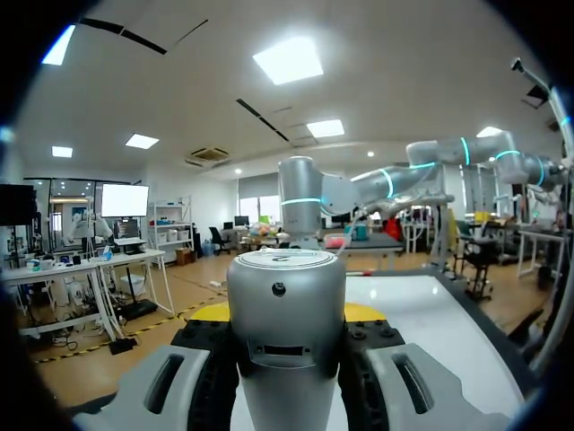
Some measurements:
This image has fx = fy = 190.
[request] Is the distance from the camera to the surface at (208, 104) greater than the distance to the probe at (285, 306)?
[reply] Yes.
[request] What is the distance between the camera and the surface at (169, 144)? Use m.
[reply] It's about 2.955 m away.
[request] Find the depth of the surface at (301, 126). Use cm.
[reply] Close to 306.6 cm.
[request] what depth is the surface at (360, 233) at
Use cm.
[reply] Around 196.0 cm.
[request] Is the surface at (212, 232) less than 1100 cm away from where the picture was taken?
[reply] Yes.
